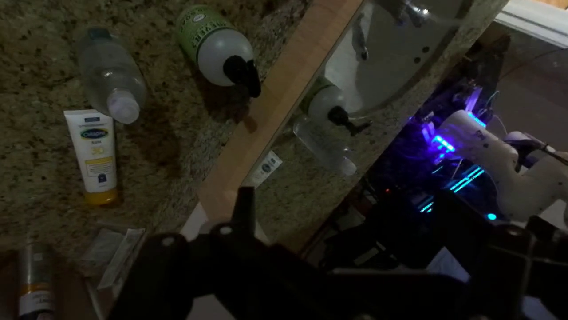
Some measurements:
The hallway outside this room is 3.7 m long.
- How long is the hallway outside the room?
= The hallway is 3.7 m long.
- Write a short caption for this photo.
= Toiletries sit on a bathroom counter beside a mirror that reflects a robot arm.
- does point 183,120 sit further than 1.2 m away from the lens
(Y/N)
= N
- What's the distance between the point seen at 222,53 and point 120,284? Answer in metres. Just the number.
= 0.64
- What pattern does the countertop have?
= speckled, granite-like
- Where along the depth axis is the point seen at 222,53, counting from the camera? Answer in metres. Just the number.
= 0.36
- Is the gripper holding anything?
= No, the gripper doesn't appear to be holding anything.
